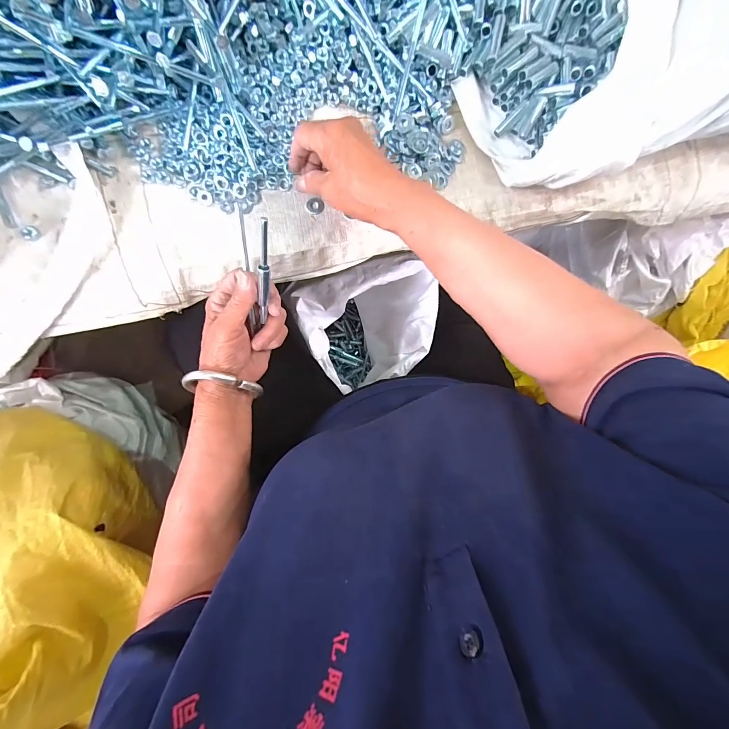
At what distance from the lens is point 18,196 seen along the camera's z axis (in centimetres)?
35.0

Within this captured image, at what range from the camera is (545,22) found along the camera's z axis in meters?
0.388

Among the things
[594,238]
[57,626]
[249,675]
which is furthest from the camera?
[594,238]

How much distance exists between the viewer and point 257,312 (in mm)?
365

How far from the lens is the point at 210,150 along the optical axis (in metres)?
0.366

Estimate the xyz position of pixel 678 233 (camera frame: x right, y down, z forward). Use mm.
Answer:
(533, -223, 583)

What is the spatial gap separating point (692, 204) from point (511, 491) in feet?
1.646

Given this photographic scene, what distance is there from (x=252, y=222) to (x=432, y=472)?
12.53 inches

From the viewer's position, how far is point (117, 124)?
0.358 meters

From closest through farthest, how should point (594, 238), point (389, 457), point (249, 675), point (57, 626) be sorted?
1. point (249, 675)
2. point (389, 457)
3. point (57, 626)
4. point (594, 238)

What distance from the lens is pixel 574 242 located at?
2.095 feet

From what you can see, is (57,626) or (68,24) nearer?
(68,24)

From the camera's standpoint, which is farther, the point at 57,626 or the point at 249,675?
the point at 57,626

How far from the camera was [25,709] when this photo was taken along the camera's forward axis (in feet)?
0.952

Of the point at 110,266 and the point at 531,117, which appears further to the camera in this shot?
the point at 531,117

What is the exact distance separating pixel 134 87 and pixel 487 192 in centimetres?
38.8

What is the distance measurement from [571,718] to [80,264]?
1.561 ft

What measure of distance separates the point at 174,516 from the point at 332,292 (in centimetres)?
34.9

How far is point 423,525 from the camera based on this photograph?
0.217 meters

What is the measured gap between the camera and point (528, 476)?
22.2 centimetres

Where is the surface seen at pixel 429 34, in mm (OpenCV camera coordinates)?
(72, -361, 377)

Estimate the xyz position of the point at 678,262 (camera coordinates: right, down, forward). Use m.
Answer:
(0.555, -0.180, 0.607)

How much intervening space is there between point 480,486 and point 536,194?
0.361 meters
